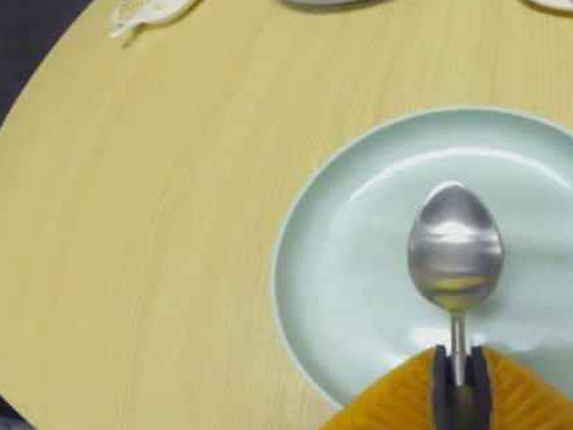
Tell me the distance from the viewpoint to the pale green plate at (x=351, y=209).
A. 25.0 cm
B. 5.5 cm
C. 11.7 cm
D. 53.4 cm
A. 25.0 cm
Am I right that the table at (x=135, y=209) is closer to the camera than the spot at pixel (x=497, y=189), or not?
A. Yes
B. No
B. No
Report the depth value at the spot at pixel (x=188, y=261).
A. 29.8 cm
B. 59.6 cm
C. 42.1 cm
A. 29.8 cm
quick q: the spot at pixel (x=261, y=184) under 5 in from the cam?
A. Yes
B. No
B. No
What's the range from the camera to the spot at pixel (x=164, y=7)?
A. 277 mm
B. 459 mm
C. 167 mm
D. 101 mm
B. 459 mm
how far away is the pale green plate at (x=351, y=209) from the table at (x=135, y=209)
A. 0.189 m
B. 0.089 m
A. 0.189 m
